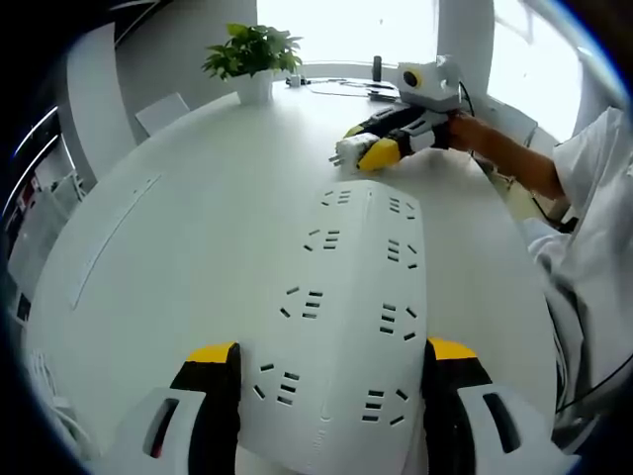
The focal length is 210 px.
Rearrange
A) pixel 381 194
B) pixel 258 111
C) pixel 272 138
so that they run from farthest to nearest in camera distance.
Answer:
pixel 258 111 → pixel 272 138 → pixel 381 194

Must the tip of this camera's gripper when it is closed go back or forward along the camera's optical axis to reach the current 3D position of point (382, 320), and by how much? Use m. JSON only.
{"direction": "back", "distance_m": 0.019}

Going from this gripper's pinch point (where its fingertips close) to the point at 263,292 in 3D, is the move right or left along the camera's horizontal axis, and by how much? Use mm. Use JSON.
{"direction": "left", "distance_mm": 42}

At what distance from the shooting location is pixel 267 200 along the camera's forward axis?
213 mm

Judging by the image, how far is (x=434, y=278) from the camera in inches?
5.78

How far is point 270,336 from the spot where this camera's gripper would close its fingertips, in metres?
0.034

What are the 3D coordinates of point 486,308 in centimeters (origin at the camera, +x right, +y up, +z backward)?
(12.9, -5.0, -12.6)

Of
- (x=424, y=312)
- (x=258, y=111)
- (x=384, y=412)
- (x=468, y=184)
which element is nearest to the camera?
(x=384, y=412)

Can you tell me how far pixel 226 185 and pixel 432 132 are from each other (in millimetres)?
265

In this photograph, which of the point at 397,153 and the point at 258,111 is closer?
the point at 397,153

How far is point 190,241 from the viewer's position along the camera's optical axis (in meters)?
0.180

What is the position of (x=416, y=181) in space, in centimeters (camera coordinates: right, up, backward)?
(11.2, 7.9, -23.0)

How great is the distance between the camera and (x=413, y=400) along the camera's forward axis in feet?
0.236

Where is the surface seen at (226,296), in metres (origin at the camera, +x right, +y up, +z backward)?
(-0.075, -0.038, -0.143)

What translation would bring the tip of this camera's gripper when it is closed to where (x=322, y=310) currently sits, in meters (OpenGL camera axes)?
(0.001, 0.016, 0.015)

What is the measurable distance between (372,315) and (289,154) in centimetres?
25.5

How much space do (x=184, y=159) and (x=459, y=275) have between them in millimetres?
470

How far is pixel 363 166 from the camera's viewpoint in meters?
0.214

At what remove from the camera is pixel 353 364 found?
0.088 m

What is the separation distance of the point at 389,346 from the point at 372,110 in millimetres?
553

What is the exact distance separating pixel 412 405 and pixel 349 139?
25.3cm

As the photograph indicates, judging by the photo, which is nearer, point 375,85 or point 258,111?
point 258,111

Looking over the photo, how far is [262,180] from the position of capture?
9.38 inches

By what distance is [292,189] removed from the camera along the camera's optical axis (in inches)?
8.76

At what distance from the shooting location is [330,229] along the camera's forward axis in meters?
0.146

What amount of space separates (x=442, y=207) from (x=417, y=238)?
9.1 cm

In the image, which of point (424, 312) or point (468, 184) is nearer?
point (424, 312)
